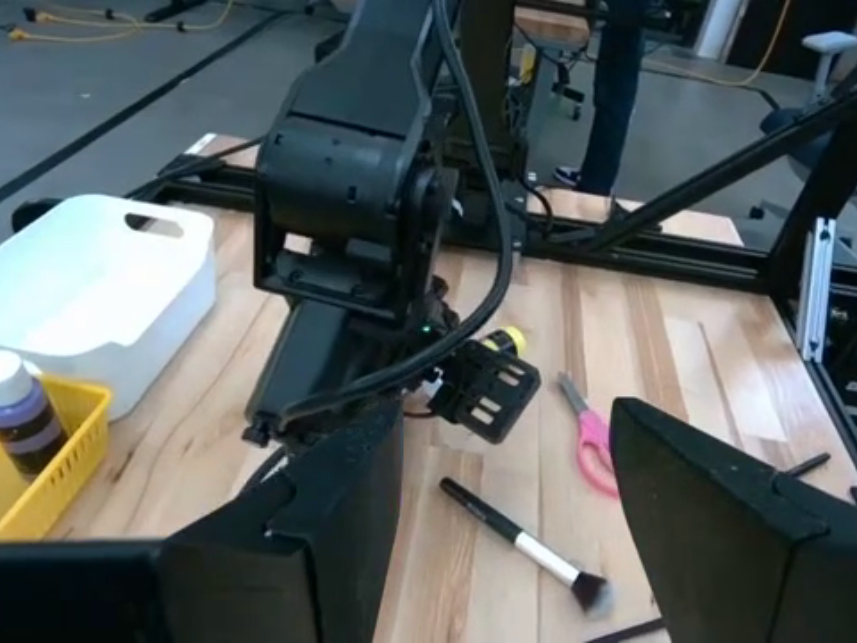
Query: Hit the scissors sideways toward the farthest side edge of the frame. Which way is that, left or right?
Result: left
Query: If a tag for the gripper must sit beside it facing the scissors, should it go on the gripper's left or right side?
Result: right
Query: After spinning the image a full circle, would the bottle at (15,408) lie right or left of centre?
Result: left
